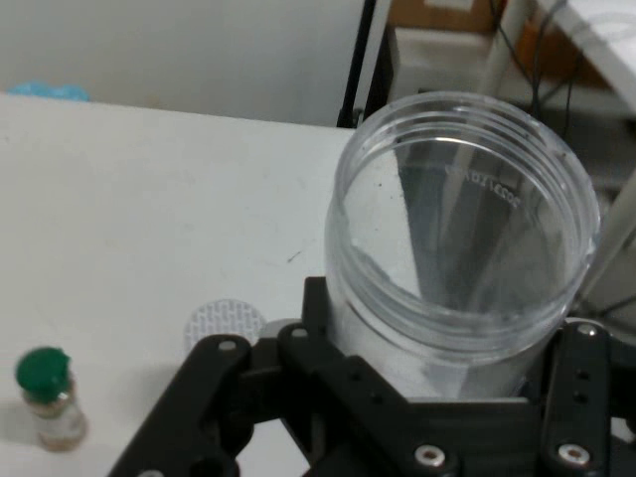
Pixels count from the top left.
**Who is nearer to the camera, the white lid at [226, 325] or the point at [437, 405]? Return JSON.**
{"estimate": "point at [437, 405]"}

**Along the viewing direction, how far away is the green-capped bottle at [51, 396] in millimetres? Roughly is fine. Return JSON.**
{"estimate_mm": 443}

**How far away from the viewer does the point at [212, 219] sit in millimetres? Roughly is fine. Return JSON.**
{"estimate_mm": 706}

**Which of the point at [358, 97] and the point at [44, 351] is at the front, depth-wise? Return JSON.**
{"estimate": "point at [44, 351]"}

